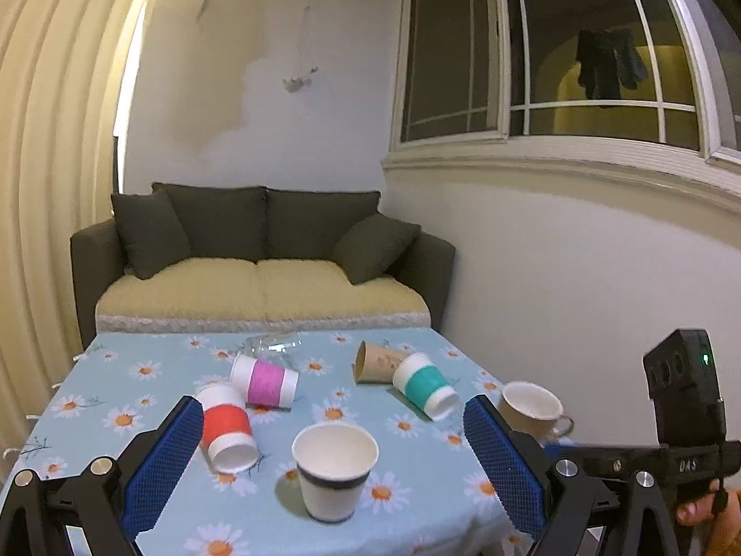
In the wrist camera image, does the light blue daisy cloth @ <235, 548> need to be moved right or left to be at the beige mug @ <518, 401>? -> right
If the brown paper cup @ <376, 364> were picked up and set down at the beige mug, which way would it have moved across the image: left or right? -> right
Which direction, right or left, gets the teal-banded cup @ <416, 378> over to the light blue daisy cloth @ <235, 548>? -> left
